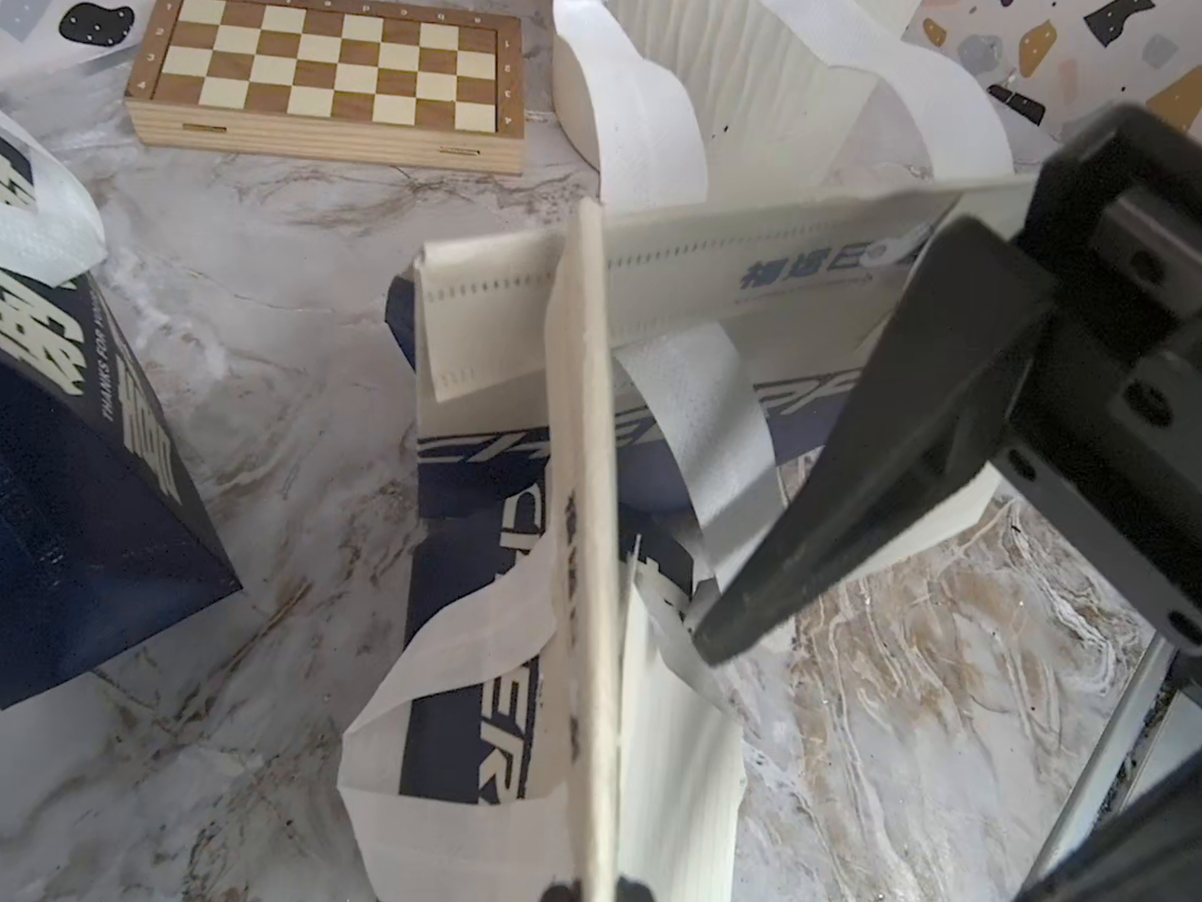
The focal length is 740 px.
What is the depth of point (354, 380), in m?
0.412
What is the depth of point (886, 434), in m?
0.122
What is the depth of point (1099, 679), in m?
0.402
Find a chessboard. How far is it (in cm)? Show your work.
Position in the image: (266, 73)
Endpoints: (136, 57), (523, 97)
Size in pixels = sqrt((523 - 136)**2 + (97 - 57)**2) = 389 px
Real size ~ 23.4 cm
Depth = focal length * real size / size in pixels = 740 * 23.4 / 389 = 44.5 cm
